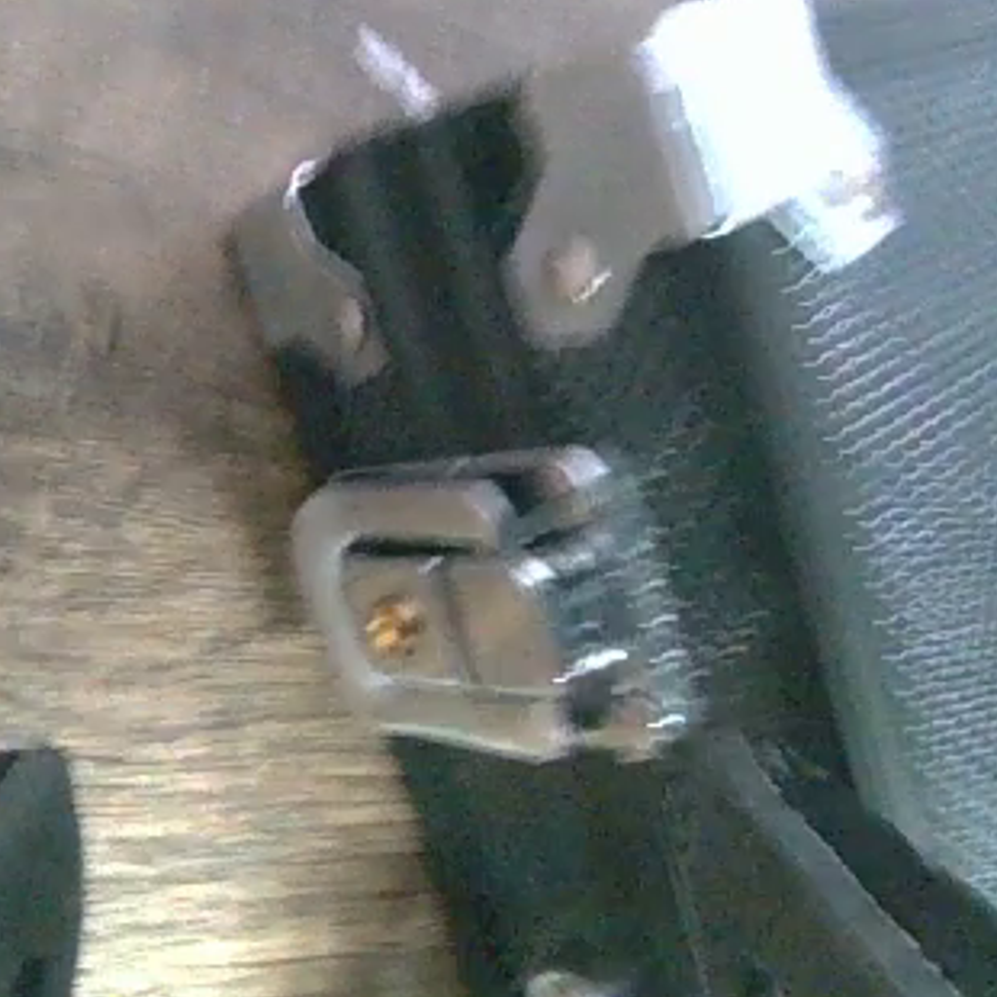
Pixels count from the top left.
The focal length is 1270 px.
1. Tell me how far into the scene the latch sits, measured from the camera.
4.0 inches
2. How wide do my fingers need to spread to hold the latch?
1.0 inches
